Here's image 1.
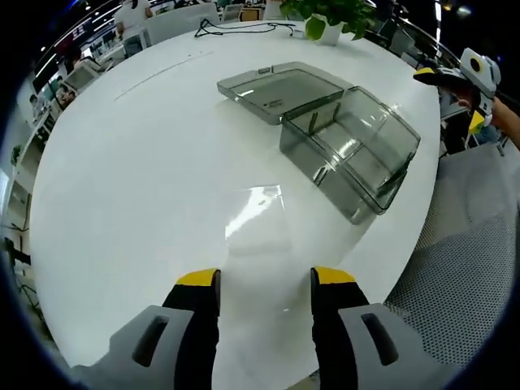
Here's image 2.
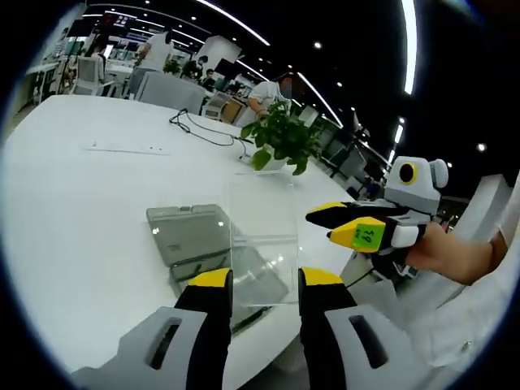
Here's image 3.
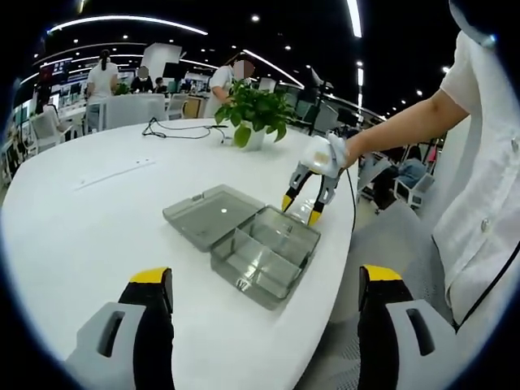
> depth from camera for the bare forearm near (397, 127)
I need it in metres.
0.264
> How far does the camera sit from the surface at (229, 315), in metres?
0.173
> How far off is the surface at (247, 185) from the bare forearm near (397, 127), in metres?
0.410
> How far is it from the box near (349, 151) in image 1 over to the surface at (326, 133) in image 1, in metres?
0.035
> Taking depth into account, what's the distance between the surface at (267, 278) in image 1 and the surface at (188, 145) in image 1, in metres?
0.159
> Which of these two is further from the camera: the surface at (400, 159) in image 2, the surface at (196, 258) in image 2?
surface at (196, 258) in image 2
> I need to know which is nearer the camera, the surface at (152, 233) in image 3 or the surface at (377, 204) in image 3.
surface at (152, 233) in image 3
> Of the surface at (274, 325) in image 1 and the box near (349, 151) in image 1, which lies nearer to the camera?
surface at (274, 325) in image 1
